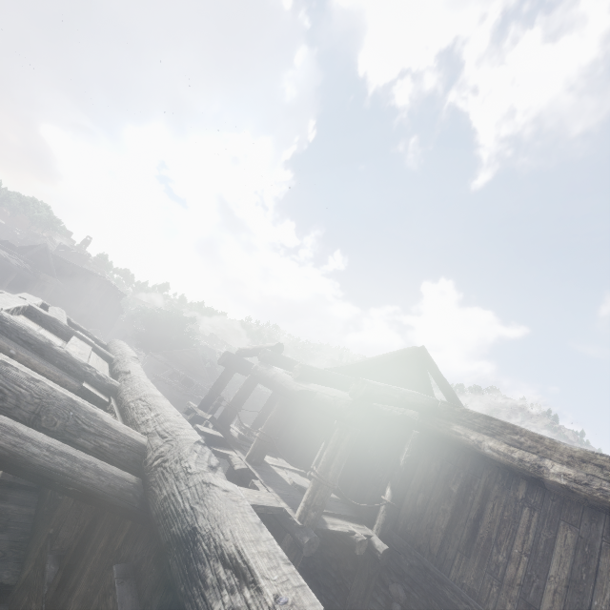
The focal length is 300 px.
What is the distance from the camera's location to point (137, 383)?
4258mm

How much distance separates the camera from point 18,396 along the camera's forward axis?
2.20 m

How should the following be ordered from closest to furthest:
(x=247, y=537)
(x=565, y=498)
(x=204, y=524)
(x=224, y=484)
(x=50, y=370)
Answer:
(x=247, y=537) → (x=204, y=524) → (x=224, y=484) → (x=50, y=370) → (x=565, y=498)

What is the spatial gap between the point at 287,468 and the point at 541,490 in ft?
18.0

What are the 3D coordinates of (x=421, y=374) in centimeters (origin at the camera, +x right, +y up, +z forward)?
(550, -326, 1437)

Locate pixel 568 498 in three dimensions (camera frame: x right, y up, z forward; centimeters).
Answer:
(410, -302, 475)

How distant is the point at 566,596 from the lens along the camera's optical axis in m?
4.21

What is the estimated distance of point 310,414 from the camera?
9898 millimetres

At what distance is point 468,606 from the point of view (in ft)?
15.7

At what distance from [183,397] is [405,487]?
1520 inches

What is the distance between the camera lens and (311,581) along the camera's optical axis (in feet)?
22.5

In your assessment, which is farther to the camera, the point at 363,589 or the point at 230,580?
the point at 363,589

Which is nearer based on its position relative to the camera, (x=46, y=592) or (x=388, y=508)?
(x=46, y=592)

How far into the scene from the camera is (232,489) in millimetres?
2041

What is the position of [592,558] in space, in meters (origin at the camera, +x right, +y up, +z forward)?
(4.01, -3.53, 4.25)

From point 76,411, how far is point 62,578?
6.48ft

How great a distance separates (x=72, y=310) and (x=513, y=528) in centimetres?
5093

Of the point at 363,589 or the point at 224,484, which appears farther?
the point at 363,589

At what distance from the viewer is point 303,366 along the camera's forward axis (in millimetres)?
7750

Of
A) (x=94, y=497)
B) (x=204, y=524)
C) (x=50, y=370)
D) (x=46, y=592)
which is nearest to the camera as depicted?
(x=204, y=524)

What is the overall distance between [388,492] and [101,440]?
20.1ft

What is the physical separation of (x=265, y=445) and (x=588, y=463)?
19.6ft

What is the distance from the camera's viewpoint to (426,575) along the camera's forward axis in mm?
5379
